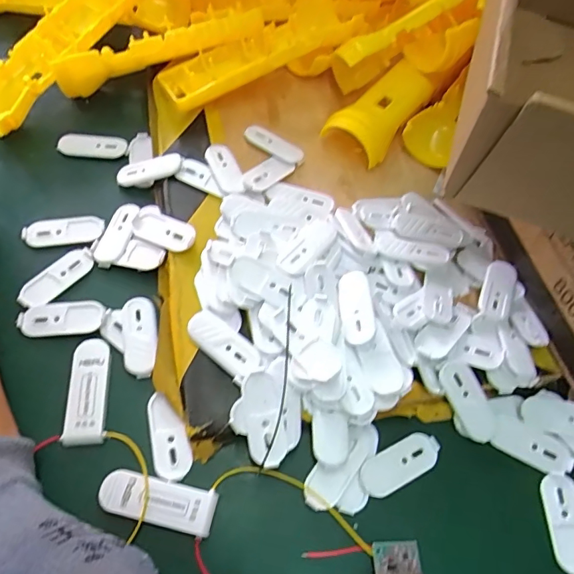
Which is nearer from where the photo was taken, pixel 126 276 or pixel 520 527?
pixel 520 527

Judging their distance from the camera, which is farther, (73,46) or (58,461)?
(73,46)

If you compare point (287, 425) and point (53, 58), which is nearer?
point (287, 425)

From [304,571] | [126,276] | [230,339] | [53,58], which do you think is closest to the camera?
[304,571]

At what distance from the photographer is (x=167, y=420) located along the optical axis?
26.2 cm

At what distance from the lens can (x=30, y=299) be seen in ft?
0.952

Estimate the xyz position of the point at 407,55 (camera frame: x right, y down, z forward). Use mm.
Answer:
(95, -182, 373)

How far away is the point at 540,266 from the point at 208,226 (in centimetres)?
21.1

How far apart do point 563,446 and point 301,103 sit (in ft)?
0.989

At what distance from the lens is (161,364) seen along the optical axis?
0.893 ft

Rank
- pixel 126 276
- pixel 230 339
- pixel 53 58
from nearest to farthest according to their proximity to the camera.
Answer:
pixel 230 339 < pixel 126 276 < pixel 53 58

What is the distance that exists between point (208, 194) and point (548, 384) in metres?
0.249

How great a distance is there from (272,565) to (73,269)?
21.0 centimetres

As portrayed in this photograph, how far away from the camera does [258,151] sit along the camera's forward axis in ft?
1.150

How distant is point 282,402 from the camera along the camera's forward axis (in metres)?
0.253

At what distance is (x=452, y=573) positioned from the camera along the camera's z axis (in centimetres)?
24.1

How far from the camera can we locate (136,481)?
0.243 meters

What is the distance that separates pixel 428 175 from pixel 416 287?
4.05 inches

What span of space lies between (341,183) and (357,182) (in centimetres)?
1.2

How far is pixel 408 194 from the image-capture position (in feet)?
1.092

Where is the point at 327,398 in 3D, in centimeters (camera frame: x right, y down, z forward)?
(2.2, 5.9, 25.1)

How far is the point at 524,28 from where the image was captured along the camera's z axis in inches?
11.04

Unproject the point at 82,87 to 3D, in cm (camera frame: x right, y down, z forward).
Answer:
(-15.4, -15.1, 35.7)
